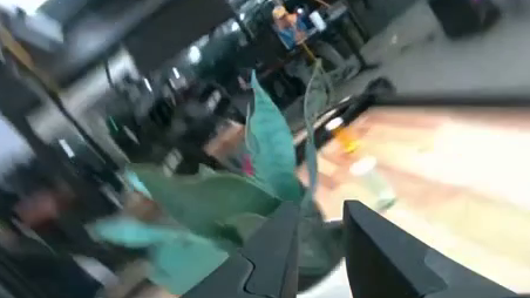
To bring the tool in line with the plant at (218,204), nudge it left.
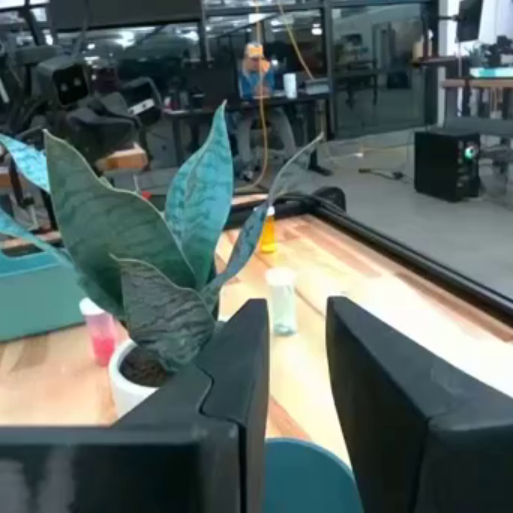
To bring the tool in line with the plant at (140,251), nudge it left.
